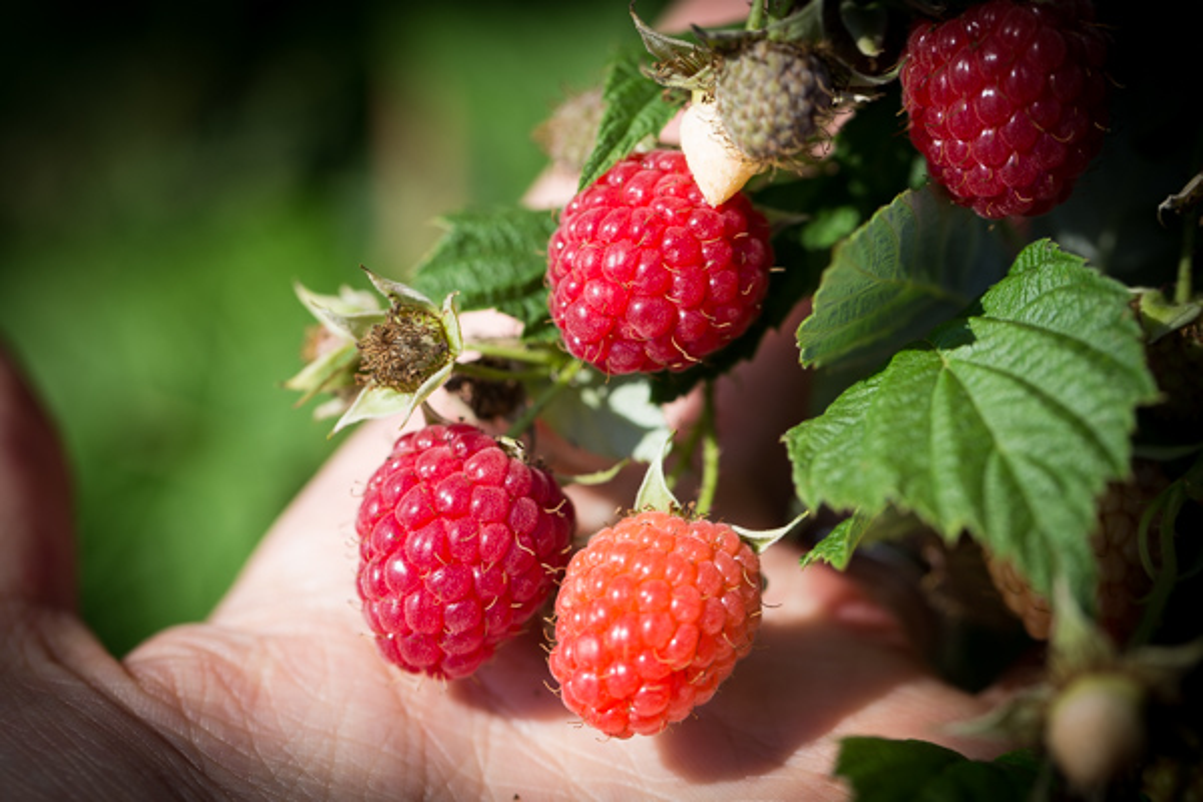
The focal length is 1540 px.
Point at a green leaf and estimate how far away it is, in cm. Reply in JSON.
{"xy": [995, 422], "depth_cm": 13.2}
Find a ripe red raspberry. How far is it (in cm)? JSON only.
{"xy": [456, 548], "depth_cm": 14.8}
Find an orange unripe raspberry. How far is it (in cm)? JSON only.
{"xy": [652, 620], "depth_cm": 14.1}
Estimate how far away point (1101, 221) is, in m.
0.17
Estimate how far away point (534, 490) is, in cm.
15.3
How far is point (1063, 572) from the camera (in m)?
0.12
